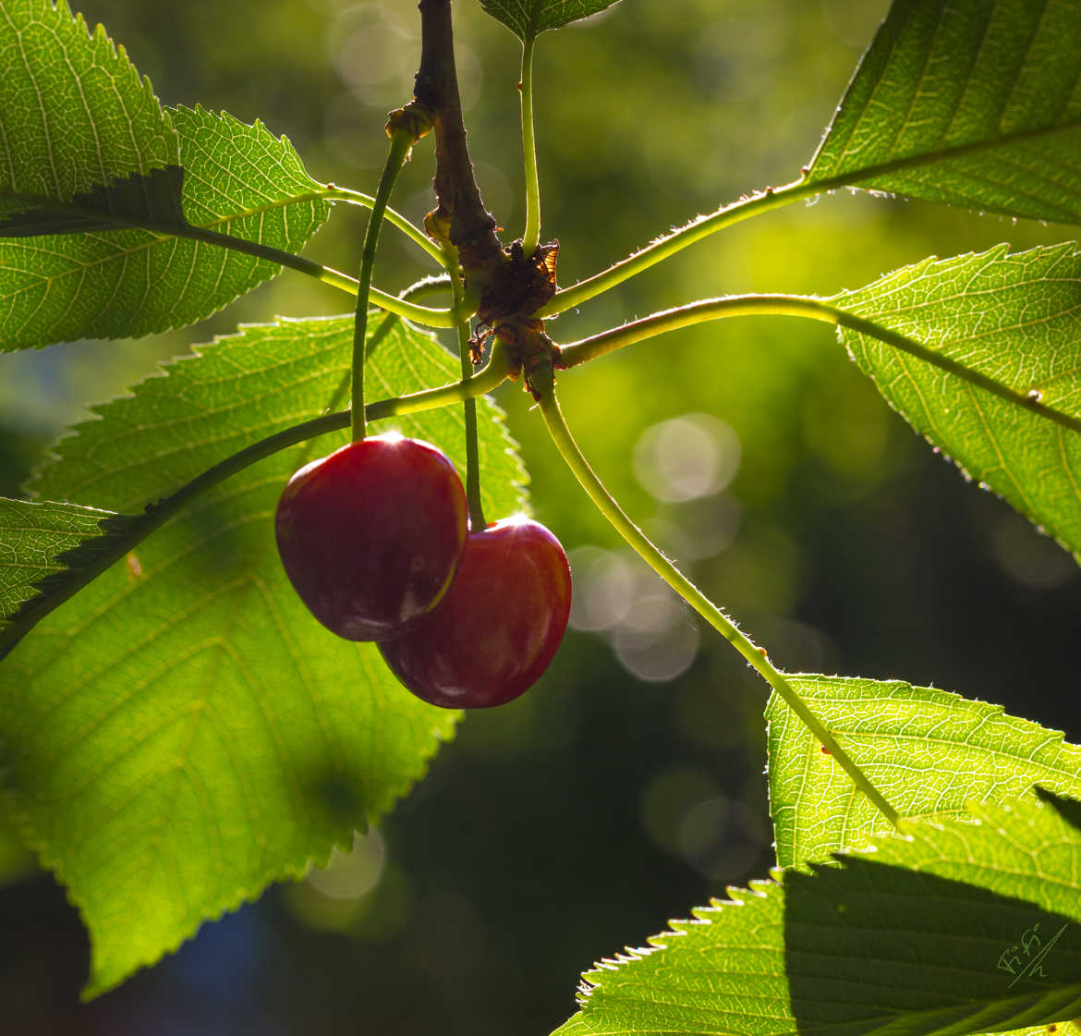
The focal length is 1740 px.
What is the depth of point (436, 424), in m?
0.255
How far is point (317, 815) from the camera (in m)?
0.262
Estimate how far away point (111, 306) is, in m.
0.223
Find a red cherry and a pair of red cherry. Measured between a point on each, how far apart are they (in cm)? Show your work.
Red cherry: at (372, 534), depth ≈ 19.4 cm
Pair of red cherry: at (424, 571), depth ≈ 19.6 cm
Offset across the image ≈ 0.7 cm
Depth offset = 19.6 - 19.4 = 0.2 cm
Straight-line distance = √(offset across the image² + depth offset²) = √(0.7² + 0.2²) = 0.7 cm
